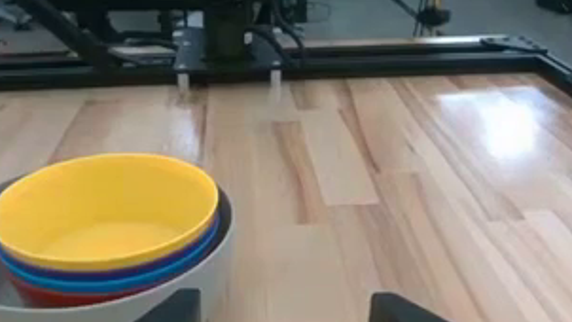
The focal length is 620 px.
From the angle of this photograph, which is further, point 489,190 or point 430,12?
point 430,12

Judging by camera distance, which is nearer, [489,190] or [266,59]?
[489,190]

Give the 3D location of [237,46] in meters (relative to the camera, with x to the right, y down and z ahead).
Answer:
(-0.058, -0.133, 0.727)

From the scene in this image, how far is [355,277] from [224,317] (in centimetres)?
8.8

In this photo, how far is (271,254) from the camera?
400 millimetres

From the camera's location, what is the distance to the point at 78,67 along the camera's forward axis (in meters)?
0.733

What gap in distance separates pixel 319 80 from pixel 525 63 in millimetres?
252

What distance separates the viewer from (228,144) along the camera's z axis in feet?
1.854

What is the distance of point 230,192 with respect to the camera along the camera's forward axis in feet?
1.578

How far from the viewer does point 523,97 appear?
68.3 centimetres

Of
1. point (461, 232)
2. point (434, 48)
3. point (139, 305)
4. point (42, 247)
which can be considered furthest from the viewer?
point (434, 48)

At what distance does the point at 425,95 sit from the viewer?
2.272ft

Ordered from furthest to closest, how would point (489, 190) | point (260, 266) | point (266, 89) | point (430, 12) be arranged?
point (430, 12), point (266, 89), point (489, 190), point (260, 266)

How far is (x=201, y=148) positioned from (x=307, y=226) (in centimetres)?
16.7

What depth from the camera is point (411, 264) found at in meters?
0.393

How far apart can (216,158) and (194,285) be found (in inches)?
10.22

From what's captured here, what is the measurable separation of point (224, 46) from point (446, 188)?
0.344 m

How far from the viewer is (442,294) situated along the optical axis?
0.365m

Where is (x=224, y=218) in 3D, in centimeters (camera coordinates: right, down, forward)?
(-3.3, 3.1, 32.0)

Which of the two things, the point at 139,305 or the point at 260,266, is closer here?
the point at 139,305

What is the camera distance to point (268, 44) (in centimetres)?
77.3

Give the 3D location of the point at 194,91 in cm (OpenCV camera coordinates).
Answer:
(-10.7, -7.9, 70.9)
